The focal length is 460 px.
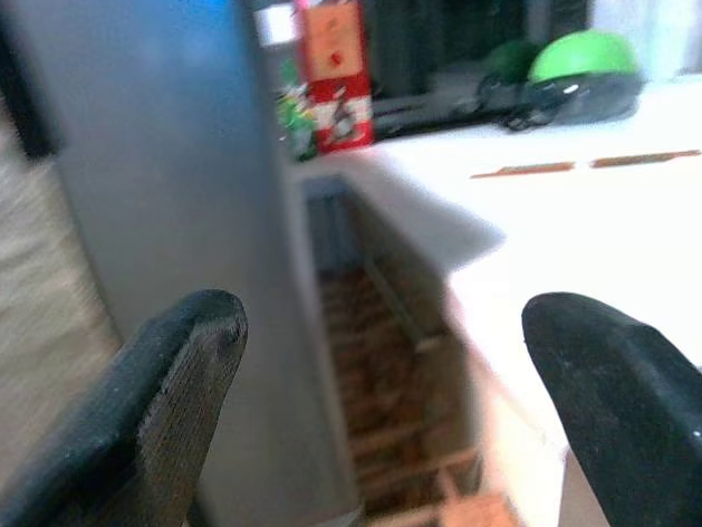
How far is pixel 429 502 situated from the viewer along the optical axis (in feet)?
1.09

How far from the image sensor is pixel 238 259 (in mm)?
209

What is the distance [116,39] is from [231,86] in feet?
0.14

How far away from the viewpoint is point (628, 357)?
6.8cm

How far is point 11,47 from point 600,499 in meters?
0.22

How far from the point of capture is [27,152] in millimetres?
169

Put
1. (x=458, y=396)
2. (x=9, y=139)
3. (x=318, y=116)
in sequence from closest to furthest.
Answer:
1. (x=9, y=139)
2. (x=458, y=396)
3. (x=318, y=116)

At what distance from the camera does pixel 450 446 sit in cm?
37.3

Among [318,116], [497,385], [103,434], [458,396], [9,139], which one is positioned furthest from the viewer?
[318,116]

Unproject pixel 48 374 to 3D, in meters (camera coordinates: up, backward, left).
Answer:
(-0.049, -0.200, 0.133)

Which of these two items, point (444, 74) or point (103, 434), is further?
point (444, 74)

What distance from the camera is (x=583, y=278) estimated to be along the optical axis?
0.30 m

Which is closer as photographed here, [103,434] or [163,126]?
[103,434]

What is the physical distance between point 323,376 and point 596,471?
0.19m

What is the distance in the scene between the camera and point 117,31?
16.9 centimetres

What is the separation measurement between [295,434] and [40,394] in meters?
0.12

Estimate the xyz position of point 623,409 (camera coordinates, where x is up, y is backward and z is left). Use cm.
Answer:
(-2.1, -6.6, -4.0)

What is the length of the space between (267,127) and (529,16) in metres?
0.83

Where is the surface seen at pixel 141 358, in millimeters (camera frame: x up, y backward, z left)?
(-14, -67, 31)

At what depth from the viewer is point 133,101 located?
6.99 inches

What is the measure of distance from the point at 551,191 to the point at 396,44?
1.587 feet

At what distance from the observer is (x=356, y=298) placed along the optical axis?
60.2 cm

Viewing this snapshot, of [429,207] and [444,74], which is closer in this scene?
[429,207]
